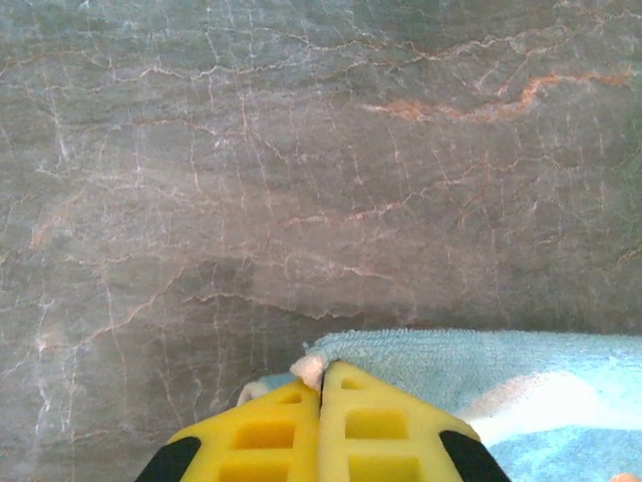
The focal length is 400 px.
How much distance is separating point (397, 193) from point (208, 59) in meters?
0.11

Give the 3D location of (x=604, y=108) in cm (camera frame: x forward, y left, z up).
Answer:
(22.7, -16.8, 7.7)

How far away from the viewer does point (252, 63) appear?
17.9cm

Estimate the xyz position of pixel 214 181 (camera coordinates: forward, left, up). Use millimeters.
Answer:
(169, 44, 26)

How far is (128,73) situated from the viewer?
16.5cm

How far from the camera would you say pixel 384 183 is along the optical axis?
7.42 inches

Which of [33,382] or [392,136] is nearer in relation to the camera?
[33,382]

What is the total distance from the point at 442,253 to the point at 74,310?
162 mm

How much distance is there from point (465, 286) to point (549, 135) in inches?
3.95

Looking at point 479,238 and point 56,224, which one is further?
point 479,238

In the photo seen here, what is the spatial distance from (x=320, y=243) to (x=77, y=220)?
3.91 inches

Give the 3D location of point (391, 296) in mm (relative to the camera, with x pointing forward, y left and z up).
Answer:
(184, -35, -25)

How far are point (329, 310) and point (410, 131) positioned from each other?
0.10 metres

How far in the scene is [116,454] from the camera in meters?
0.15

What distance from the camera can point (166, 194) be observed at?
0.16m

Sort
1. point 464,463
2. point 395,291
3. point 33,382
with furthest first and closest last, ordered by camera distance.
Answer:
point 395,291, point 33,382, point 464,463

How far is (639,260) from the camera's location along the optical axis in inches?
8.74

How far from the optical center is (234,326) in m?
0.17

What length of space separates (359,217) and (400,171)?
0.03m

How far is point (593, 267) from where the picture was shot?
21.4cm

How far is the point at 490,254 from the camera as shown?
0.20 meters

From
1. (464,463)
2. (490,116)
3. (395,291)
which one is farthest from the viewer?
(490,116)

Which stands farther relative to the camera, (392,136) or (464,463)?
(392,136)
